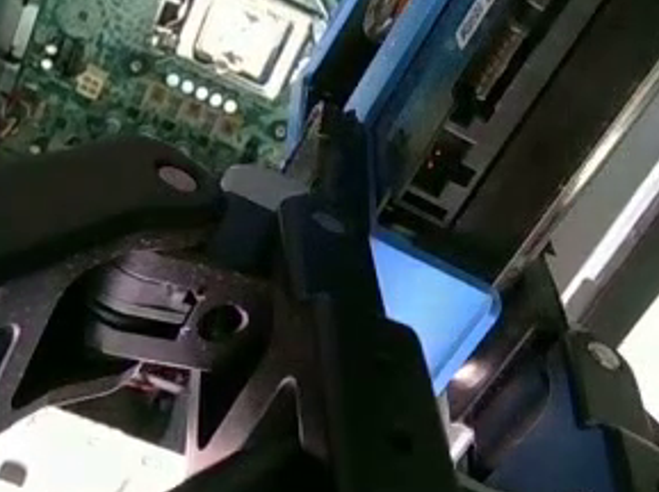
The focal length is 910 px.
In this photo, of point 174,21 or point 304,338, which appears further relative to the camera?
point 174,21

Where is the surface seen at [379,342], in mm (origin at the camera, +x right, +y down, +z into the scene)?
(5, 10, 94)

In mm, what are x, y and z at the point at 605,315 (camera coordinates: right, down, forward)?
(96, 24, 310)

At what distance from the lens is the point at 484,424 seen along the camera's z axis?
0.435 feet

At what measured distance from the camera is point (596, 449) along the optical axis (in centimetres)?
10.1

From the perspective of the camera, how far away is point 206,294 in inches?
4.21

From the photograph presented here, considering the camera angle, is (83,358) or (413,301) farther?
(413,301)

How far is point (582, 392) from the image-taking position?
0.115 m

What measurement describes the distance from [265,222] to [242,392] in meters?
0.022

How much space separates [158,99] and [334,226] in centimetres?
33.7

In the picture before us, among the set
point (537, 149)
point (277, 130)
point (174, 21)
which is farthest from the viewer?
point (277, 130)

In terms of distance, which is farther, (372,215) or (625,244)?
(625,244)

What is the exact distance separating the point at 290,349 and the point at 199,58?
1.142 ft

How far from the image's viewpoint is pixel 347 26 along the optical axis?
0.179 m

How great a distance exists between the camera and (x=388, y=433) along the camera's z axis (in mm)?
82

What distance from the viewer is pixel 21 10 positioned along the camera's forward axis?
424 millimetres

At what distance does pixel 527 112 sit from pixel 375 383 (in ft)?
0.183

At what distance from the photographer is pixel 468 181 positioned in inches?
5.18

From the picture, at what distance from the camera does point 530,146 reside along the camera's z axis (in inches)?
5.04

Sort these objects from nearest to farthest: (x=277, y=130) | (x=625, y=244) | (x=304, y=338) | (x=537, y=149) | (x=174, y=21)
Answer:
(x=304, y=338) → (x=537, y=149) → (x=625, y=244) → (x=174, y=21) → (x=277, y=130)

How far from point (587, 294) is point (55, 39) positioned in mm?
270

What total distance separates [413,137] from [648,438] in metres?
0.054

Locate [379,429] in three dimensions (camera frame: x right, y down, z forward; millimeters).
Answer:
(5, 17, 82)
